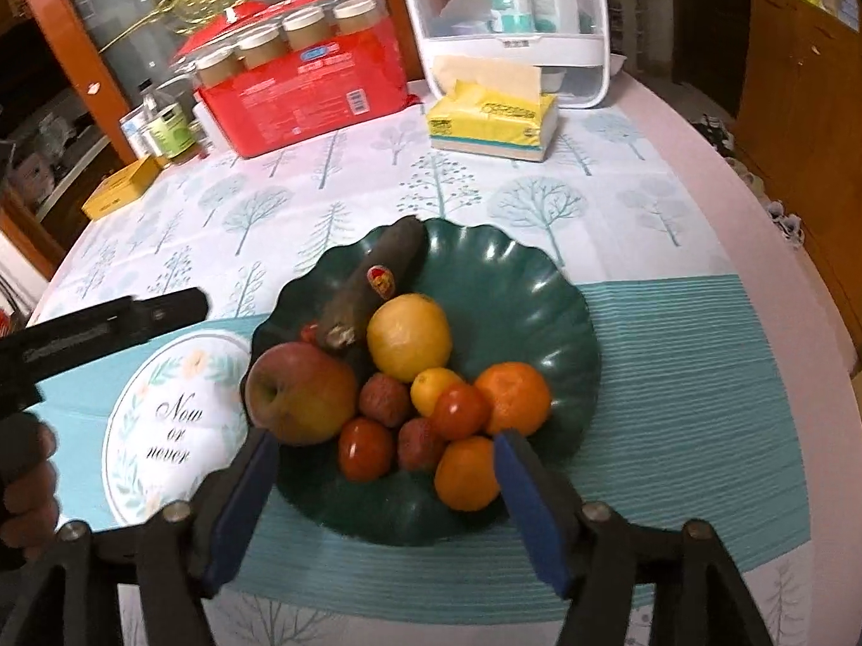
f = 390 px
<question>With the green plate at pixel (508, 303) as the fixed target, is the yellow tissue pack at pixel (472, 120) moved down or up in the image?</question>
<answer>down</answer>
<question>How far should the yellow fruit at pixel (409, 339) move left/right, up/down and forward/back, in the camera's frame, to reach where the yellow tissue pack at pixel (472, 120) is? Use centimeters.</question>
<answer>right 8.1, up 23.3, forward 14.3</answer>
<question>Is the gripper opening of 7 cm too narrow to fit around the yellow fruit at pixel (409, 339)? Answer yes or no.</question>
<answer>No.</answer>
